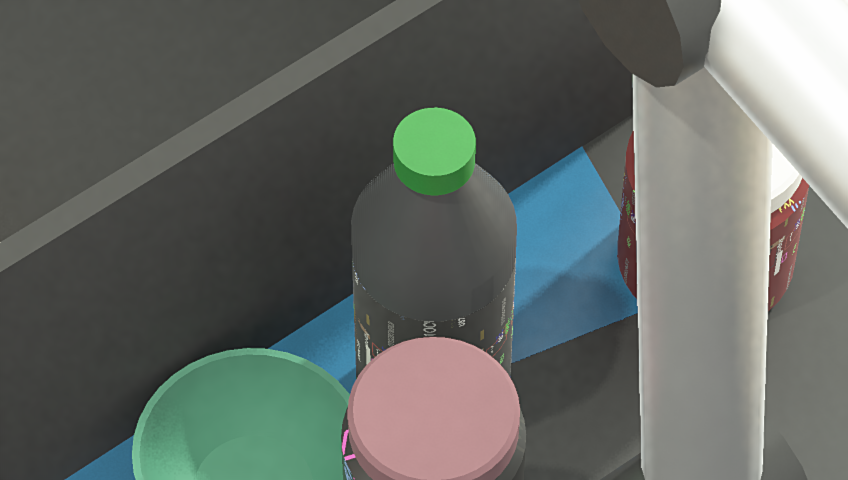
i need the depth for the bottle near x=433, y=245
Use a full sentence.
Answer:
The bottle near x=433, y=245 has a depth from the camera of 3.9 feet.
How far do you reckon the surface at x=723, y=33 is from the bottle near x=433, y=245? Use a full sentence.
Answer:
Measured in 3D, the distance from the surface at x=723, y=33 to the bottle near x=433, y=245 is 1.0 feet.
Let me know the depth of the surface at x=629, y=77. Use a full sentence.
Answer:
The estimated depth of the surface at x=629, y=77 from the camera is 4.6 feet.
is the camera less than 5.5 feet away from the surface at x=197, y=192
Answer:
yep
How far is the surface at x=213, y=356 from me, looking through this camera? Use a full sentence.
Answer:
The surface at x=213, y=356 has a depth from the camera of 4.3 feet.
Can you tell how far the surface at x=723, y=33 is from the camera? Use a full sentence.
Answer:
Looking through the camera, the surface at x=723, y=33 is about 3.0 feet away.
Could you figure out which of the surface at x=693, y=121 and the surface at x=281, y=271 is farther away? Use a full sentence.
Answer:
Seen from the camera, of the surface at x=693, y=121 and the surface at x=281, y=271 the further one is the surface at x=281, y=271.
